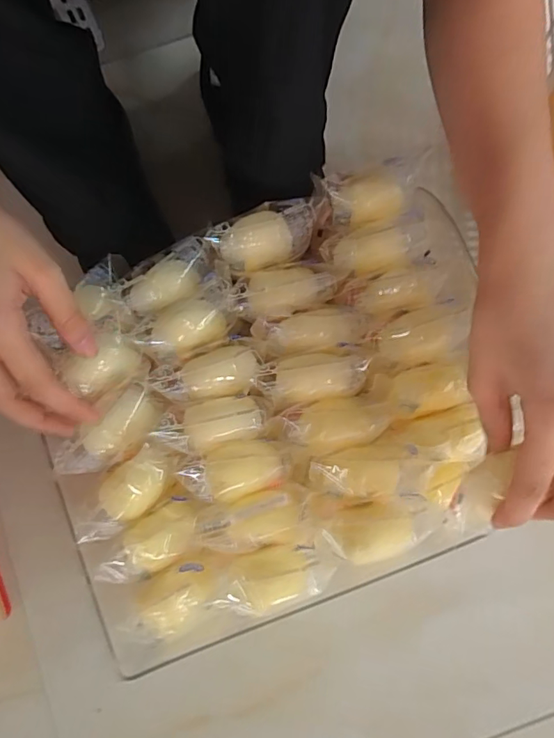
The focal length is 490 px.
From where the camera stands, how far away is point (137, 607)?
1.166 feet

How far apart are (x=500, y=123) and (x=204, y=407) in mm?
258

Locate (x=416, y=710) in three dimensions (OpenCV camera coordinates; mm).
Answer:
(129, 318, 456)

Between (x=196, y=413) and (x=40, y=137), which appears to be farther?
(x=196, y=413)

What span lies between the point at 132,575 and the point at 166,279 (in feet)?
0.721

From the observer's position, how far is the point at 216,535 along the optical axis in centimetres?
33.9

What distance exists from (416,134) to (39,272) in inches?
18.45

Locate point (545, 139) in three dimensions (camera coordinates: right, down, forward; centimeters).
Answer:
(15.0, -12.8, 27.4)

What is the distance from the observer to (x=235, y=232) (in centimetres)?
35.9

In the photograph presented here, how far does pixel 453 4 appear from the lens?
11.78 inches

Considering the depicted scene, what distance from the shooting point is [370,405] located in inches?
14.29

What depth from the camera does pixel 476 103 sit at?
0.282 m

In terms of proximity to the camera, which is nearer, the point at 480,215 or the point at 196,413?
the point at 480,215

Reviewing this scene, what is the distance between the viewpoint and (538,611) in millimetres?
478

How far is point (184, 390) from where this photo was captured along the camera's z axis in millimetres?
353

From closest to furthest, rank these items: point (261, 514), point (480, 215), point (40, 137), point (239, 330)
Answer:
point (480, 215)
point (40, 137)
point (261, 514)
point (239, 330)

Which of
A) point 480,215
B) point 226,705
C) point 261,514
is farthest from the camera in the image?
point 226,705

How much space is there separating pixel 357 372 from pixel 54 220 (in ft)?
0.752

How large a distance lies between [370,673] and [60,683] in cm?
29.5

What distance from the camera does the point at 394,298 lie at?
0.376 metres

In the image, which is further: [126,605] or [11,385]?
[126,605]

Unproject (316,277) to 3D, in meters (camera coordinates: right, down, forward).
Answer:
(0.030, -0.068, 0.363)

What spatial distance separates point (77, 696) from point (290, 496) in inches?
12.68
